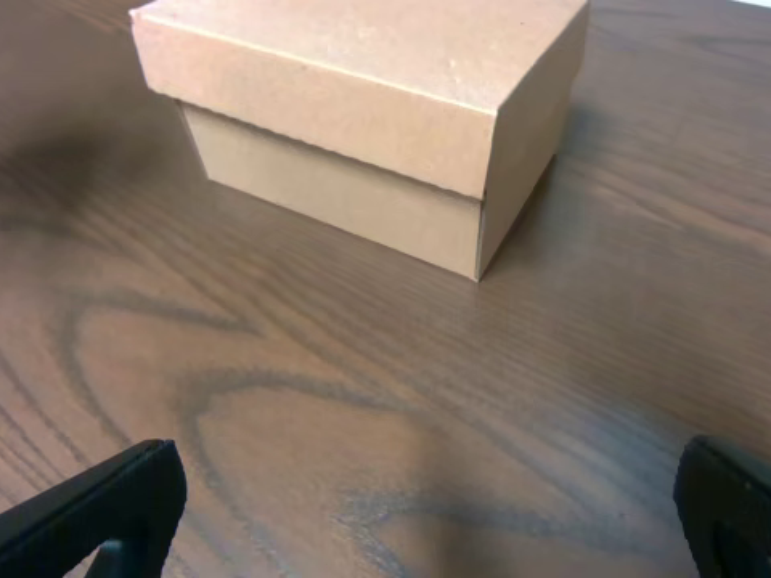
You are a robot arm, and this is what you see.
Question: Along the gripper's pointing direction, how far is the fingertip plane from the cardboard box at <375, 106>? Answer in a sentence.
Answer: The forward offset of the cardboard box at <375, 106> from the gripper's fingertips along the gripper's pointing direction is 15.9 cm.

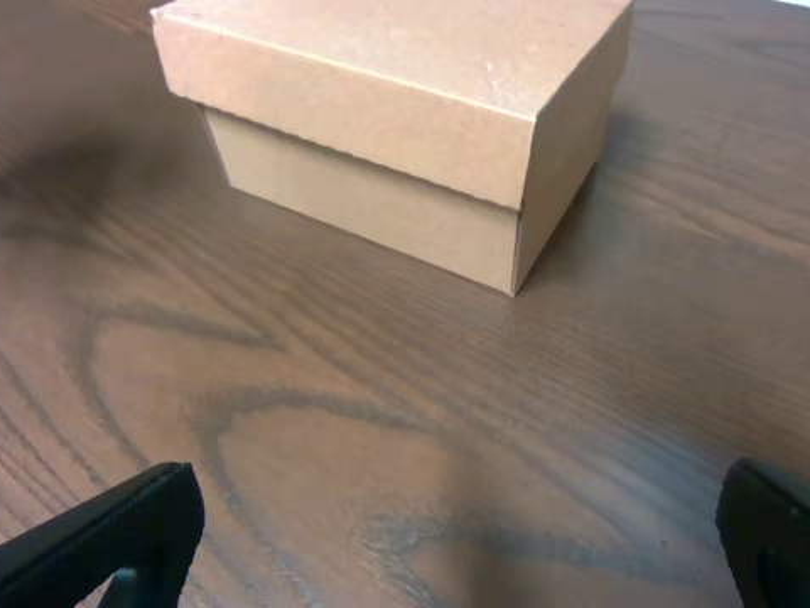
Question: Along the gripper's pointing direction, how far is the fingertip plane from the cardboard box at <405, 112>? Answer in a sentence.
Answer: The forward offset of the cardboard box at <405, 112> from the gripper's fingertips along the gripper's pointing direction is 15.9 cm.

